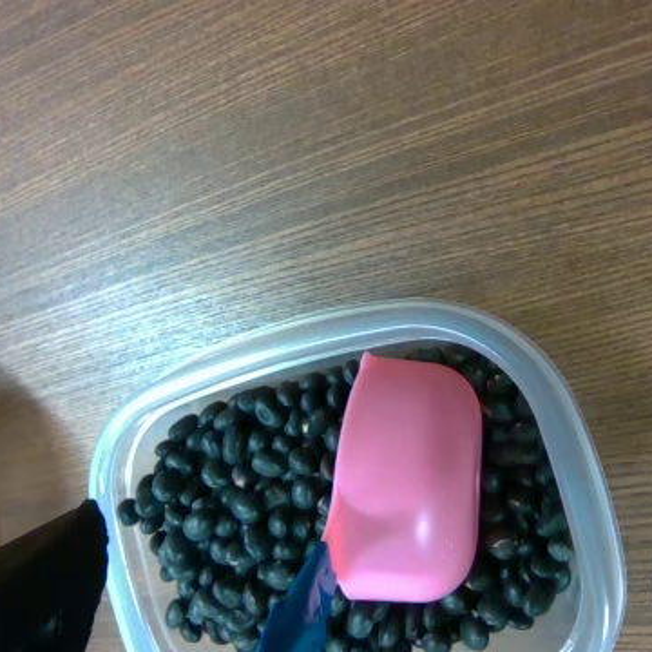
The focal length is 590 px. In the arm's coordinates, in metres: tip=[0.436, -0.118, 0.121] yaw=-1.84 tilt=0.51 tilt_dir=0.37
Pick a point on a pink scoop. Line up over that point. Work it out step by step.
Pink scoop: pixel (401, 536)
Going straight down, the gripper lands at: (480, 437)
Gap right in the image ≈ -0.017 m
Gap up in the image ≈ -0.023 m
Image right, in the arm's axes = (cos(yaw), sin(yaw)) = (cos(-1.84), sin(-1.84)) = (-0.266, -0.964)
Image up, in the arm's axes = (-sin(yaw), cos(yaw)) = (0.964, -0.266)
Move = gap right × image right + gap up × image up = -0.017 × (-0.266, -0.964) + (-0.023) × (0.964, -0.266) = (-0.018, 0.023) m
New position = tip + move = (0.436, -0.118) + (-0.018, 0.023) = (0.418, -0.095) m
Length of the move = √((-0.018)² + 0.023²) = 0.029 m
Lined up before moving (within 0.02 m)? 0.029 ≥ 0.02, so no
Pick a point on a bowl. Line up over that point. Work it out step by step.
Bowl: pixel (287, 350)
Going straight down, the gripper lands at: (480, 437)
Gap right in the image ≈ -0.053 m
Gap up in the image ≈ 0.025 m
Image right, in the arm's axes = (cos(yaw), sin(yaw)) = (cos(-1.84), sin(-1.84)) = (-0.266, -0.964)
Image up, in the arm's axes = (-sin(yaw), cos(yaw)) = (0.964, -0.266)
Move = gap right × image right + gap up × image up = -0.053 × (-0.266, -0.964) + 0.025 × (0.964, -0.266) = (0.038, 0.044) m
New position = tip + move = (0.436, -0.118) + (0.038, 0.044) = (0.474, -0.074) m
Length of the move = √(0.038² + 0.044²) = 0.058 m
Lined up before moving (within 0.02 m)? 0.058 ≥ 0.02, so no
